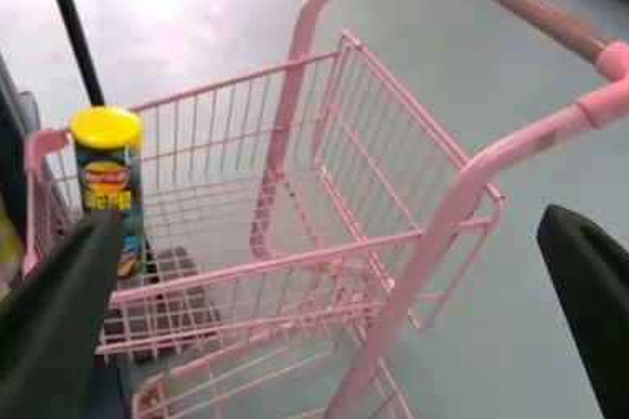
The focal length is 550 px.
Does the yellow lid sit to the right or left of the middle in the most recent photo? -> left
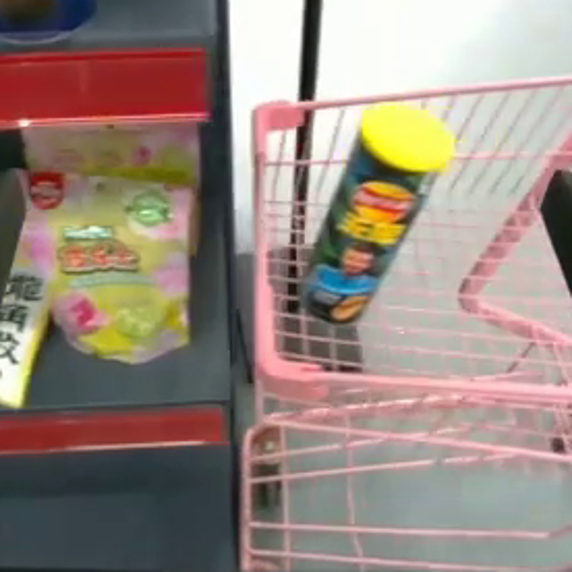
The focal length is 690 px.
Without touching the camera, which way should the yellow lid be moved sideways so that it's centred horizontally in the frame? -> left
